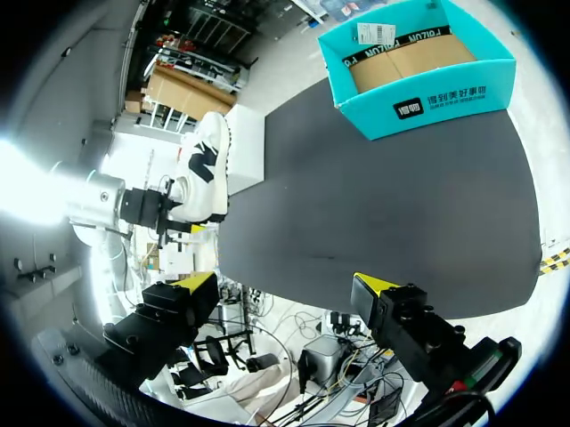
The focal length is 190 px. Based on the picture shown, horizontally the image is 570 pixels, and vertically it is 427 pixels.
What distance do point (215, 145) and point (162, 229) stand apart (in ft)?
0.697

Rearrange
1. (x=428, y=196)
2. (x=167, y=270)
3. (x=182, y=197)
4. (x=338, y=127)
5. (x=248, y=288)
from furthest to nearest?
(x=167, y=270)
(x=248, y=288)
(x=338, y=127)
(x=182, y=197)
(x=428, y=196)

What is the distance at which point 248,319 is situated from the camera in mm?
1900

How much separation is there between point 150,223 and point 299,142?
47.8 cm

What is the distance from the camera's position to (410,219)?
0.321 metres

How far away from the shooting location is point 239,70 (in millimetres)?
2849

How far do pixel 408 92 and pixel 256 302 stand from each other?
6.799 feet

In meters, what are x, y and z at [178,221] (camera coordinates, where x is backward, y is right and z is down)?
(-0.349, -0.225, 0.025)

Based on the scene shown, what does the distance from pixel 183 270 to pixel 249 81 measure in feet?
12.752

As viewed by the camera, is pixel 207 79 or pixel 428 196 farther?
pixel 207 79

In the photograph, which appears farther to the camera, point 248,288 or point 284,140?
point 248,288

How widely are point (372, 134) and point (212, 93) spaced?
3.499m

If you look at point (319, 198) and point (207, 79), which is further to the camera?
point (207, 79)

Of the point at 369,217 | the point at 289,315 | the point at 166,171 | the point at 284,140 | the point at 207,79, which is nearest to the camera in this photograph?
the point at 369,217

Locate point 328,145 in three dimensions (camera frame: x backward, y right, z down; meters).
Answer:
(-0.492, 0.115, -0.178)

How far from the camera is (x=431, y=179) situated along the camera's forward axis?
0.956 feet

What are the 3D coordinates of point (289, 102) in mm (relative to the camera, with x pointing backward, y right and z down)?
(-640, 10, -410)

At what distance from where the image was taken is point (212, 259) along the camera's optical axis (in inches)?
113.45

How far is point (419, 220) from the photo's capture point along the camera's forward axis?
1.001ft

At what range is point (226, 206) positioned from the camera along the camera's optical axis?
0.391 metres

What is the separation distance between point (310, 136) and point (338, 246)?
1.097ft

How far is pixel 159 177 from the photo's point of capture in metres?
4.141

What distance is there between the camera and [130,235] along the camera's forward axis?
278 millimetres
